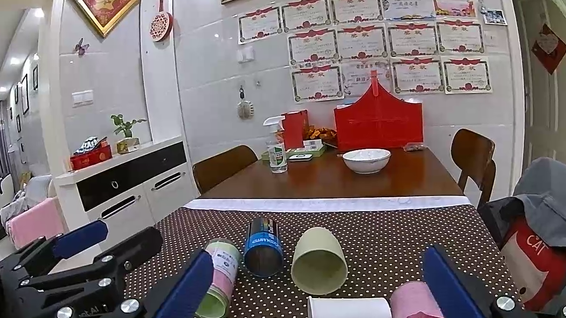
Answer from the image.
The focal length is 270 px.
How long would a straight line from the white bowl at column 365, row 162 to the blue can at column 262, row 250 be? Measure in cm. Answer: Somewhere around 52.6 centimeters.
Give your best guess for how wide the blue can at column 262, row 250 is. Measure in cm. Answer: It's about 5.9 centimeters across.
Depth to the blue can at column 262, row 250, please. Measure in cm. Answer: Estimated at 41.5 centimeters.
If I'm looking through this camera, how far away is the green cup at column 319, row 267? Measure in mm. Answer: Approximately 391 millimeters.
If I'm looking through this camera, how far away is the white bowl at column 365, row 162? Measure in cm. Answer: 85.4 centimeters.
